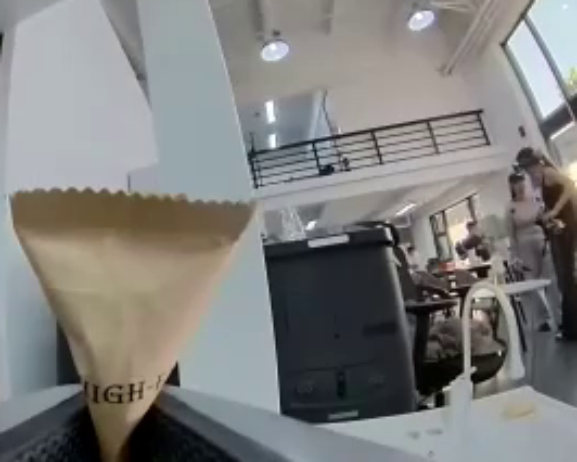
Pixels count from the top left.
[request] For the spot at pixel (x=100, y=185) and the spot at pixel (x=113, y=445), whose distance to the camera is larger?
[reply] The spot at pixel (x=100, y=185)
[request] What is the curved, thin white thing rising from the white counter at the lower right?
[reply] It looks like a faucet.
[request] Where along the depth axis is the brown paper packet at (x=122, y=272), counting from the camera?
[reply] About 7 cm
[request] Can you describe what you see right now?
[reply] A brown paper packet is held up close in front of me in a bright, high-ceilinged room with a black bin-like box, a white counter, a railed upper level and people in the background.
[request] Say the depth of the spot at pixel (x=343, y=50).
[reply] About 631 cm
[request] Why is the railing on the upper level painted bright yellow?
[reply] It isn't yellow; the railing is black.
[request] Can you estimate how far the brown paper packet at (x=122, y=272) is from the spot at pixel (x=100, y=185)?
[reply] About 203 cm
